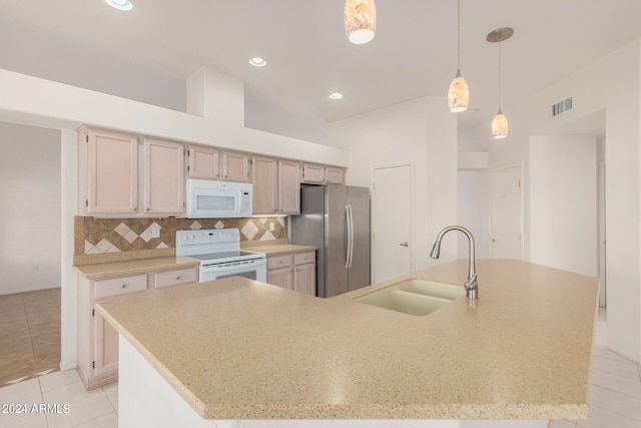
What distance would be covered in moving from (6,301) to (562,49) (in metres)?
7.83

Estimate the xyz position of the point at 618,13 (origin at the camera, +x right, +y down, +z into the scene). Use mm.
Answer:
(2327, -1564, 2365)

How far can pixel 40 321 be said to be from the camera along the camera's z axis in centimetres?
381

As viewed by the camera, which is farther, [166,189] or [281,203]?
[281,203]

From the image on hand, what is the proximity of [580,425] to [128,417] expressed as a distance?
2679 mm

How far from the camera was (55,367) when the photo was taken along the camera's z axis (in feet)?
8.82

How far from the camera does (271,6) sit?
2.25 m

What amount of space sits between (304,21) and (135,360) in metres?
2.54

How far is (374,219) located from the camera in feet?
14.9

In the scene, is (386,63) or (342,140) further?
(342,140)

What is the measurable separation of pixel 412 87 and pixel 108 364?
4.12 meters

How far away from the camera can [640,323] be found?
2740 millimetres

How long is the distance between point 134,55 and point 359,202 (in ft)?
10.0

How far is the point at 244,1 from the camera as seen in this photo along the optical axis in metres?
2.19

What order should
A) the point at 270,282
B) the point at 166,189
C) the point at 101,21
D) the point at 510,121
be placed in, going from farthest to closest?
the point at 510,121
the point at 270,282
the point at 166,189
the point at 101,21

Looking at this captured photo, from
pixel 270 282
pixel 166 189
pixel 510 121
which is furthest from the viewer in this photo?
pixel 510 121

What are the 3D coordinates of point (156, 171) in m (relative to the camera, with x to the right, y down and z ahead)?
(-1.58, -0.41, 2.93)

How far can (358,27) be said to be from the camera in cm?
121

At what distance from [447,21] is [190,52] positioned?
2.29 m

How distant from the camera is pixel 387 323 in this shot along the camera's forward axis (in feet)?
3.79

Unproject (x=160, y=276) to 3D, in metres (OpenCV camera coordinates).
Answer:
(-1.41, 0.55, 2.67)

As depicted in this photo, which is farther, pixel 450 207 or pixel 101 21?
pixel 450 207

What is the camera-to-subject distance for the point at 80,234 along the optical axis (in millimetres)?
2742
